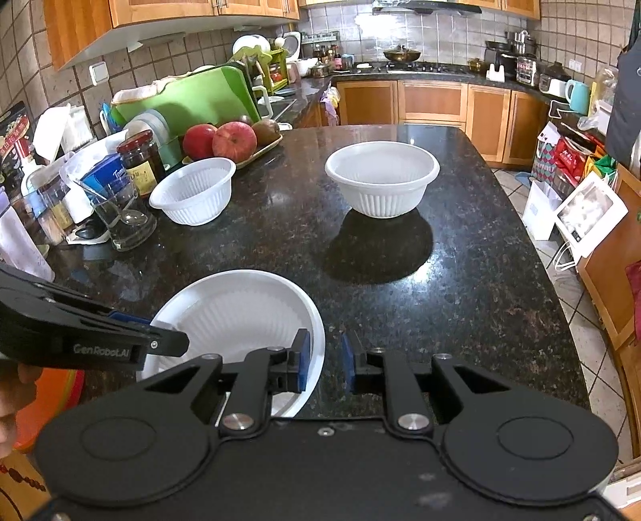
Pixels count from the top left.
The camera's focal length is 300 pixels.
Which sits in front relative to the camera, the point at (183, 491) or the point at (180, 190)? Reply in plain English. I'd say the point at (183, 491).
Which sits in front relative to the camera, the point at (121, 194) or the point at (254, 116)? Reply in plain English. I'd say the point at (121, 194).
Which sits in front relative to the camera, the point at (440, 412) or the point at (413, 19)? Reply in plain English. I'd say the point at (440, 412).
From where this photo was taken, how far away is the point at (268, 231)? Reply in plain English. Approximately 35.4 cm.
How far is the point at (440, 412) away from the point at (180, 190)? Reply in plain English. 45.1 cm or so.
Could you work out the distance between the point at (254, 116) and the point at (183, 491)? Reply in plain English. Close to 73.5 cm.
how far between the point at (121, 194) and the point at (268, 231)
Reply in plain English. The distance is about 27.1 cm.
